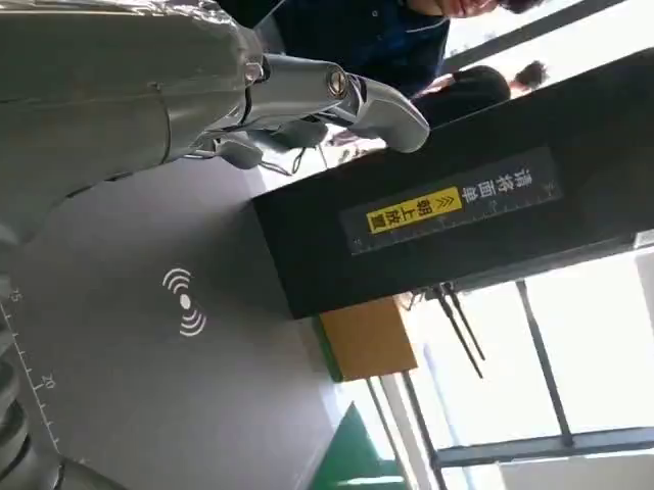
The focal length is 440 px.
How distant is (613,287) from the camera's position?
2487mm

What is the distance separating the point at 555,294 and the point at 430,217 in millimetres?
2555

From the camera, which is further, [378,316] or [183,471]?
[378,316]

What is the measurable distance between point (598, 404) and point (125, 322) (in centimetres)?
297.7

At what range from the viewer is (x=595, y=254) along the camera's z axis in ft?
8.25

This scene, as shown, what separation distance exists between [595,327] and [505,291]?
1.701ft

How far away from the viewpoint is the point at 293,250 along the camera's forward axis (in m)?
0.46

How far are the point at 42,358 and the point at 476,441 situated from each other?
10.253 ft

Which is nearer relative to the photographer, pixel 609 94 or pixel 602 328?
pixel 609 94

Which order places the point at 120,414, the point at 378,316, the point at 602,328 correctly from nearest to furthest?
1. the point at 120,414
2. the point at 378,316
3. the point at 602,328

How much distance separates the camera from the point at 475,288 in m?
2.81

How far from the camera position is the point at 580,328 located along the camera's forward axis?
8.406 feet

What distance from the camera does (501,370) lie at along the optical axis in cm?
276.6

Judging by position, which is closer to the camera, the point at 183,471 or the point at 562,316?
the point at 183,471

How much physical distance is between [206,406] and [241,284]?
0.416 ft

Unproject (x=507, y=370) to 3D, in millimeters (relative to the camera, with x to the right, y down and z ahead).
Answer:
(1129, 785, 2751)

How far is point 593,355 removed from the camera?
8.344 feet

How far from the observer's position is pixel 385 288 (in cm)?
43.0

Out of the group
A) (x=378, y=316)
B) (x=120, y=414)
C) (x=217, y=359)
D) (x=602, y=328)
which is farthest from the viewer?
(x=602, y=328)

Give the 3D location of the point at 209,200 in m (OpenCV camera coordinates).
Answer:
(-0.107, -0.041, 0.399)

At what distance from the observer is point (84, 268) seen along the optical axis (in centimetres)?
24.3

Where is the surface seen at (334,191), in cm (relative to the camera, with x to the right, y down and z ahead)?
(0.7, -5.3, 43.3)

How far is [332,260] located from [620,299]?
2.63 m
